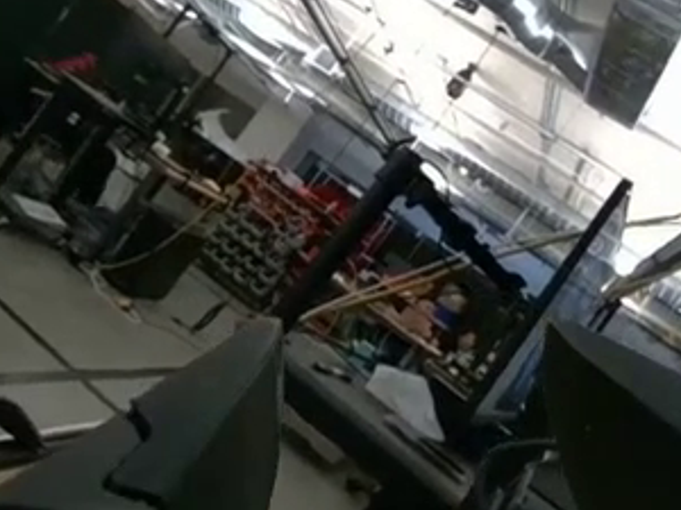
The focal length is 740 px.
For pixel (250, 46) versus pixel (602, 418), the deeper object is pixel (250, 46).
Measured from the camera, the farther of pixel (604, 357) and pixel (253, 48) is pixel (253, 48).
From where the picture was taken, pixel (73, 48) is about 507 cm away.
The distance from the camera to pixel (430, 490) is 115 cm.
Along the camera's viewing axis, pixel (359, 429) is 130 cm out.
